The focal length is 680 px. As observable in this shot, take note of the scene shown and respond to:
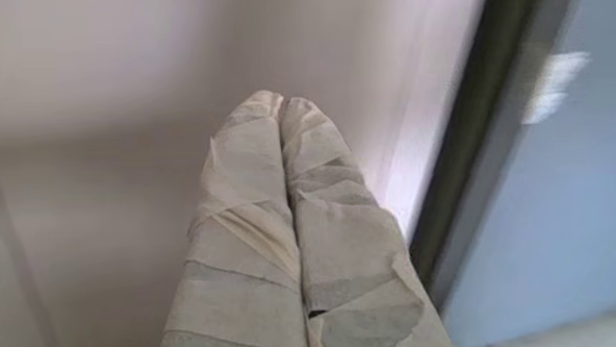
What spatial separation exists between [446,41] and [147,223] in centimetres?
39.0

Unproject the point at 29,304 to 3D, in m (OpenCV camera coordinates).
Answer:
(-0.304, 0.143, 0.711)

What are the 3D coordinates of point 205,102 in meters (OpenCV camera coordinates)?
(-0.101, -0.069, 0.653)

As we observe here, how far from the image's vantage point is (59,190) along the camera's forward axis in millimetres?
619

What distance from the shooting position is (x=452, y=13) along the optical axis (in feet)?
2.467

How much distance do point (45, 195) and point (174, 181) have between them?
0.469 ft

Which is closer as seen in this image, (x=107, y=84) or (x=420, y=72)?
(x=107, y=84)

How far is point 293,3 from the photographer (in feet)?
2.069

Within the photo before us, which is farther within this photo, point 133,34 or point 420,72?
point 420,72

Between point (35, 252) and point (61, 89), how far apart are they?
0.206 meters

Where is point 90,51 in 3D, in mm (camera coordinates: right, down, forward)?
(-177, -99, 530)

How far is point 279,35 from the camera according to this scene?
65.0 cm

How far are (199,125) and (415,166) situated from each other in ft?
1.117

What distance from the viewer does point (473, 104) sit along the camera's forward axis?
819 millimetres

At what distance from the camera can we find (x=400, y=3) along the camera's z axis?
2.258ft

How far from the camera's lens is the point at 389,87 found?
0.777 metres

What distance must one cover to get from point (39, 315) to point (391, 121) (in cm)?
46.3

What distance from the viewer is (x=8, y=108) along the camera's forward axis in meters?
0.522

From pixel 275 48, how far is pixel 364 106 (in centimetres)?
16.3

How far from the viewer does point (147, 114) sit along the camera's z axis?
61.9cm
